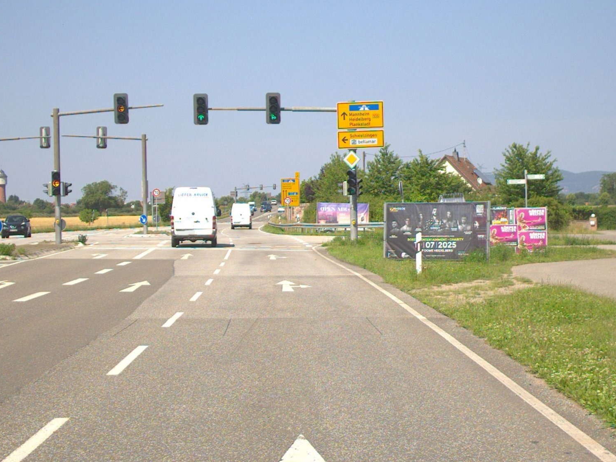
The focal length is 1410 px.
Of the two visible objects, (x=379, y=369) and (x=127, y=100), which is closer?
(x=379, y=369)

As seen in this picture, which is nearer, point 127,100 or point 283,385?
point 283,385

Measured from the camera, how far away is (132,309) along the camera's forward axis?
2325cm

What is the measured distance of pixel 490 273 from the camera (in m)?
35.1

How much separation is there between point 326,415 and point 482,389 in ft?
6.61

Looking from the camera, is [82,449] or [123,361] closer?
[82,449]

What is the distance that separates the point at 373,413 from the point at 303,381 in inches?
92.9

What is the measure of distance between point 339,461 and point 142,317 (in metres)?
12.7

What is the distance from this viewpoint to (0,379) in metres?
13.0

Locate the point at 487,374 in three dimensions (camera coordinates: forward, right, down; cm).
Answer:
(1346, 171, 136)

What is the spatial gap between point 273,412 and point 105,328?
862 cm

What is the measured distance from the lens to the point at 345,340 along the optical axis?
56.6ft

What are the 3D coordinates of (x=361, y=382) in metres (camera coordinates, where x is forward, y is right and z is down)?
(12.85, 0.49, 1.37)

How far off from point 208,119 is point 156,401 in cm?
5279

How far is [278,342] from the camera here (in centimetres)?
1710

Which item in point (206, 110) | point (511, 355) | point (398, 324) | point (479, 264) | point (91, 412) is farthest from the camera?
point (206, 110)

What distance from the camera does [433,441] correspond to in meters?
9.49

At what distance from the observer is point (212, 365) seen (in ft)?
47.2

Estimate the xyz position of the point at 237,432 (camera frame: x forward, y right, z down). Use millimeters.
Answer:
(9876, -493, 1395)

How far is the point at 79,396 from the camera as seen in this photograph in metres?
11.9

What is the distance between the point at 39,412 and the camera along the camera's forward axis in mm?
10957

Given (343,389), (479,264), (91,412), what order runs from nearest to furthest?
(91,412), (343,389), (479,264)

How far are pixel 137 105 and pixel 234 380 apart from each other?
53.4 metres
